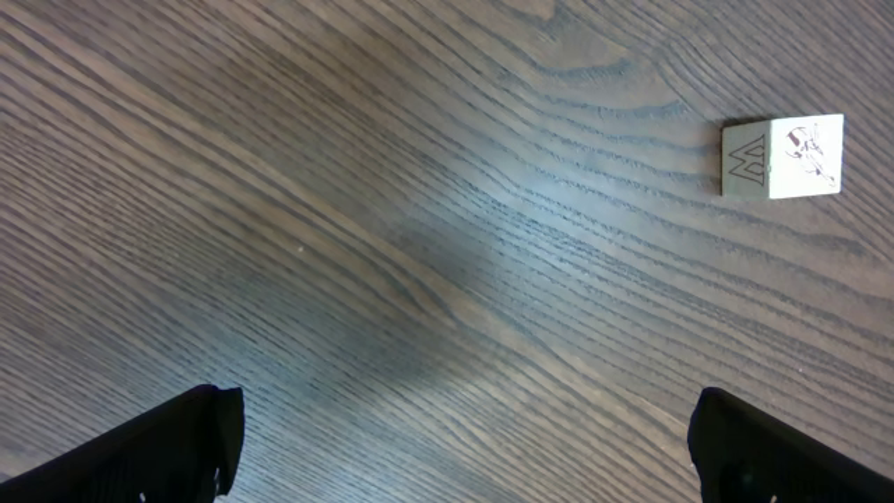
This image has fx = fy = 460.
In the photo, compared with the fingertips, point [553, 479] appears lower.
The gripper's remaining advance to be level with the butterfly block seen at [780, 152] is 10.4 cm.
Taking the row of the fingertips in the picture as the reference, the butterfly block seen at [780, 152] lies above it.
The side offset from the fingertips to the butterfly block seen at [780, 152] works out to 13.0 cm right.
